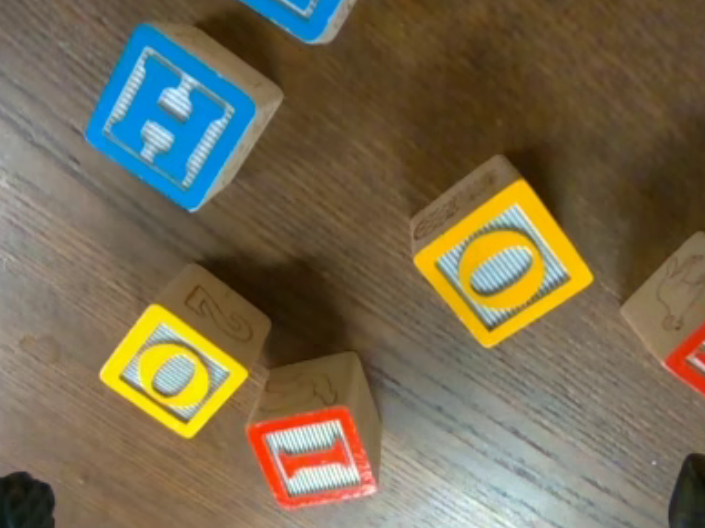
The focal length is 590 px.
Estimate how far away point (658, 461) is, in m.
0.18
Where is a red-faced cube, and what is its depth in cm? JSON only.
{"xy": [316, 428], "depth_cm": 15.6}
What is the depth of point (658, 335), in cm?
14.5
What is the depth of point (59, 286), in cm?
18.1
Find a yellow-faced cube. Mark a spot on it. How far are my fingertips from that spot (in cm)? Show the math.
Where the fingertips would meet: at (337, 503), depth ~ 9.5 cm
Yellow-faced cube: at (498, 259), depth ~ 13.2 cm
Ahead = object depth - fingertip depth = 13.2 - 9.5 = 3.7 cm
Right of the fingertips ~ 3.5 cm
Down from the fingertips ~ -4.1 cm
Distance = sqrt(ahead**2 + right**2 + down**2) = sqrt(3.7**2 + 3.5**2 + (-4.1)**2) = 6.5 cm
